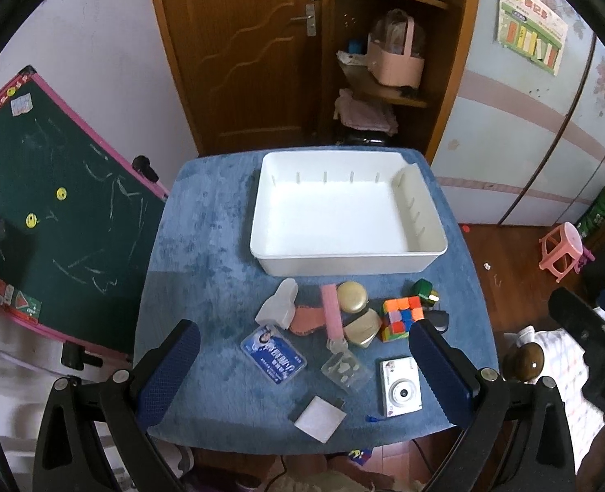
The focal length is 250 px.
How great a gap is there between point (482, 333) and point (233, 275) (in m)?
0.468

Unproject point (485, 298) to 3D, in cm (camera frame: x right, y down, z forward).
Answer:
(96.1, 27.1, 104.0)

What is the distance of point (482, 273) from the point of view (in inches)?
44.04

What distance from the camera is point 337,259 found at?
361 millimetres

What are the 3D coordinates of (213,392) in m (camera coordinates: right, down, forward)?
(-0.139, 0.227, 0.324)

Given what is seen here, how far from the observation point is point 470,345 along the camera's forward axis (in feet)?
1.120

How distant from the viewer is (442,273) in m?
0.417

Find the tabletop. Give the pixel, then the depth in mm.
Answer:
(203,238), 475 mm

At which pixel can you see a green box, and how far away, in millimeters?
(425,291), 368 millimeters

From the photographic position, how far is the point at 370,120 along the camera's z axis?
1030 millimetres

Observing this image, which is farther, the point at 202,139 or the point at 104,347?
the point at 202,139

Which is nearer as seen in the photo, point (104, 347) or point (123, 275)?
point (104, 347)

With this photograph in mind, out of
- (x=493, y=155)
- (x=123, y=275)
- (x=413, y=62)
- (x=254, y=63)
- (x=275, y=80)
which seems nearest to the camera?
(x=123, y=275)

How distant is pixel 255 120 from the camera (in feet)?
4.553

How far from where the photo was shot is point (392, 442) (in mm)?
273

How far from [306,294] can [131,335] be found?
0.467m

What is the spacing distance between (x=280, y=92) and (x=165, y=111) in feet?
2.144

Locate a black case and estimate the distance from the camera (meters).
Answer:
(440,319), 0.350 meters

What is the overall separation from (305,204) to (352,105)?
0.852 meters

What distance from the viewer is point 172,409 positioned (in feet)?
0.995

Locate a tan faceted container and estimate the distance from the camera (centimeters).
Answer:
(362, 328), 35.5 centimeters
